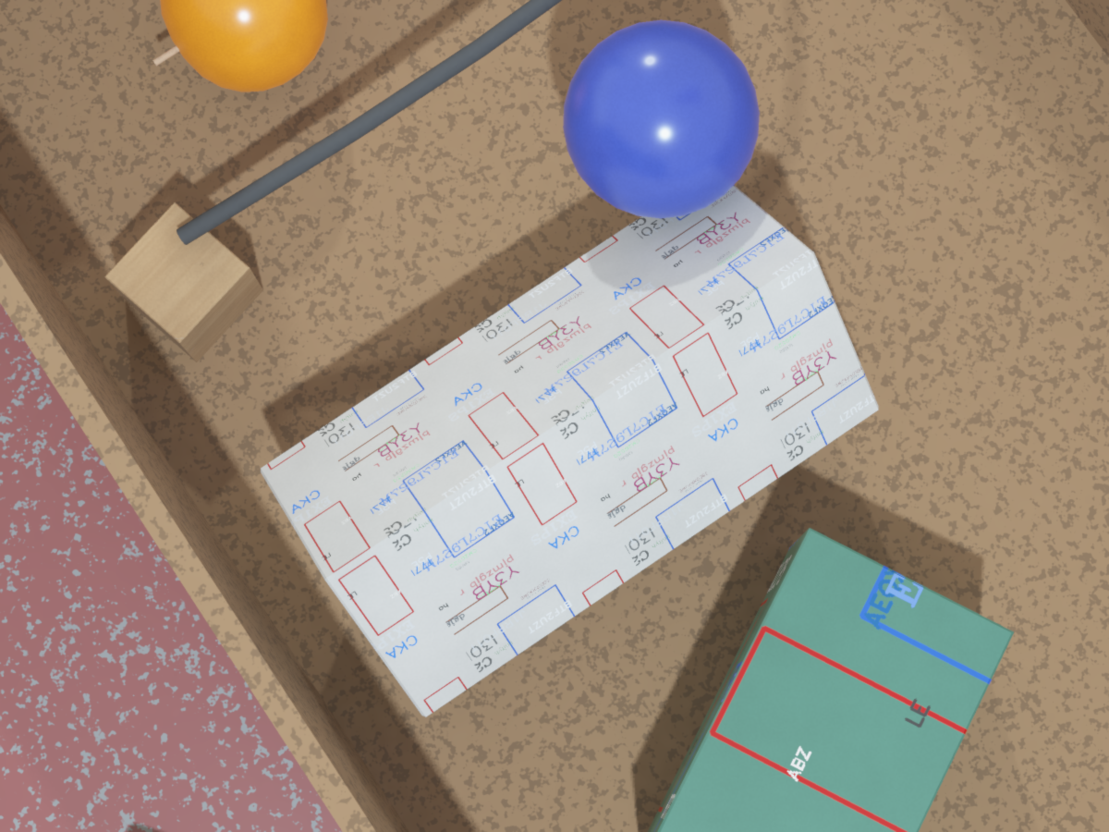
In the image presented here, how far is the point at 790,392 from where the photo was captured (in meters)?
0.716

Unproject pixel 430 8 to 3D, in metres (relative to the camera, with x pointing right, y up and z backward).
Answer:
(-0.048, 0.157, -0.812)

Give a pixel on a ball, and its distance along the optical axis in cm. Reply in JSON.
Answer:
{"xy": [661, 119], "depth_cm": 68.5}

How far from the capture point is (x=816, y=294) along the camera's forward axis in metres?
0.700

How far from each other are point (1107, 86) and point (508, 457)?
295 millimetres

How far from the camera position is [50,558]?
30.70 inches

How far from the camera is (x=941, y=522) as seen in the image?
0.778 metres

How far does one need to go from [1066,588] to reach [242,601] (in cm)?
30.1

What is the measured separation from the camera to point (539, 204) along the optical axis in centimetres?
79.9

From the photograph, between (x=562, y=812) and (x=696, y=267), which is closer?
(x=696, y=267)

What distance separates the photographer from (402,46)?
31.88 inches

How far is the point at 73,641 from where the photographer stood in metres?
0.775

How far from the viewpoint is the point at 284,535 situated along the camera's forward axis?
0.778 metres

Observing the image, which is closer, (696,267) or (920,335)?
(696,267)

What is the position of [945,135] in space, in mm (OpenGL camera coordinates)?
(149, 107, -803)

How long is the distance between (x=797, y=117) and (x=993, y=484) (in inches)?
6.22

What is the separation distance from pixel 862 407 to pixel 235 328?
0.236m

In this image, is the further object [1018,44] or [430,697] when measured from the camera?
[1018,44]
